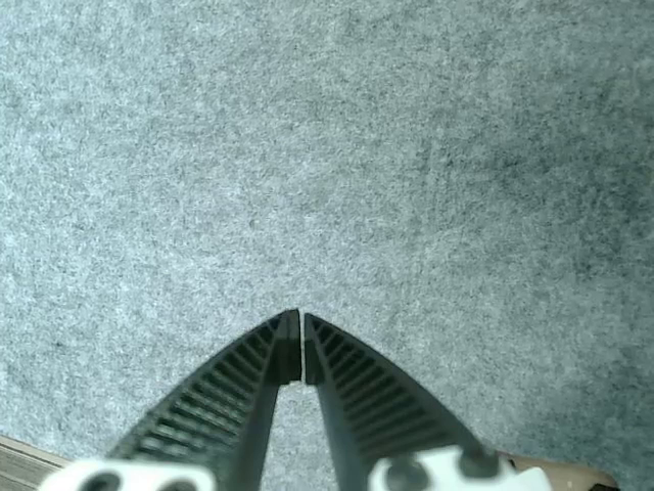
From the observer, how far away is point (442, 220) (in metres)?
0.252

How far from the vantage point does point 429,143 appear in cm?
25.1

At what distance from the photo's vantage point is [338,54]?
0.260 metres

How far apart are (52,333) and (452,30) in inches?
12.40

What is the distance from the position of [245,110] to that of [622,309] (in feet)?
0.758

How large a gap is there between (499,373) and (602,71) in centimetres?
16.3

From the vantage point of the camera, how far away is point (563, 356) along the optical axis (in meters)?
0.242

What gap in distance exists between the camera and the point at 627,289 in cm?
23.3

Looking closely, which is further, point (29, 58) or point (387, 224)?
point (29, 58)

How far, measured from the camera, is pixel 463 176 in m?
0.248

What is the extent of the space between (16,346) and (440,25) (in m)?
0.343

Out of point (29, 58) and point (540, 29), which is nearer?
point (540, 29)

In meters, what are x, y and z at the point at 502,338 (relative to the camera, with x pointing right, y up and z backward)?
(0.095, -0.049, -0.248)

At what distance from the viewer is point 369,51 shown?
0.840ft

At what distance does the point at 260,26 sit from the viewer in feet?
0.885

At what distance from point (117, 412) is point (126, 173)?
157 millimetres

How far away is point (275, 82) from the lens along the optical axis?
0.269 meters

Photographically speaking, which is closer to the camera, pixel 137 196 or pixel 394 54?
pixel 394 54

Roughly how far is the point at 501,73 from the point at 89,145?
0.253 m

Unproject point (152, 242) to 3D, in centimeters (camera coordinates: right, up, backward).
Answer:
(-11.0, 0.2, -29.4)

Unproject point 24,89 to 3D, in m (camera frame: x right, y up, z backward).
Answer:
(-0.202, 0.105, -0.310)
